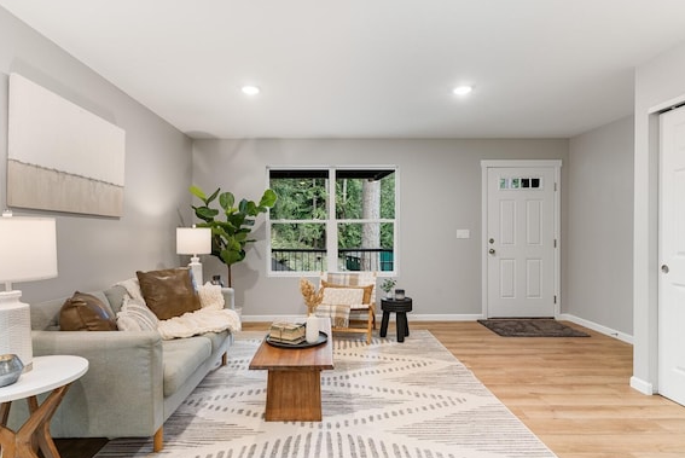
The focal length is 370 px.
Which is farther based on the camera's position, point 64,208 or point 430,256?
point 430,256

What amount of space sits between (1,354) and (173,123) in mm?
3269

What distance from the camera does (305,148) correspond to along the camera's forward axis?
5056mm

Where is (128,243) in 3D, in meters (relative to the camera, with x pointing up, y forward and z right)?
(-0.13, 3.36, -1.96)

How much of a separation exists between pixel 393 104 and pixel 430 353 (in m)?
2.49

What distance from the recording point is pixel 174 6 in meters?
2.09

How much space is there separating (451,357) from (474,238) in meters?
2.07

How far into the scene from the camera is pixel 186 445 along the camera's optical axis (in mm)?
2043

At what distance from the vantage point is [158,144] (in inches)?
157

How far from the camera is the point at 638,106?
2.96 metres

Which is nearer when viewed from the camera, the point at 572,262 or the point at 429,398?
the point at 429,398

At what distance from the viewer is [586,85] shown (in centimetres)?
336

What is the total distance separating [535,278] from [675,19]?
3.50m

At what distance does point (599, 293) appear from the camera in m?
4.62

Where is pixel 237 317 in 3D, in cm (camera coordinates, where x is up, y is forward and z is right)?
(-75, 313, -90)

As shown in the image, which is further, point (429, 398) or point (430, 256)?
point (430, 256)

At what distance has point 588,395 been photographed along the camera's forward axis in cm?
277

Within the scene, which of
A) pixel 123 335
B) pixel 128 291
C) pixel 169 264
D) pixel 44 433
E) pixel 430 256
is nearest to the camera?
pixel 44 433

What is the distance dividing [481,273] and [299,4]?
416 centimetres

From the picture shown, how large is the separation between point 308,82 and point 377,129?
5.44 ft

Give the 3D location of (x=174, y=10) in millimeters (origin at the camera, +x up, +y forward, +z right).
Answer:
(1240, 2119, -956)

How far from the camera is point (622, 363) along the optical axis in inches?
136

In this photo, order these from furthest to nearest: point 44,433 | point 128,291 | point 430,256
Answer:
point 430,256 > point 128,291 > point 44,433
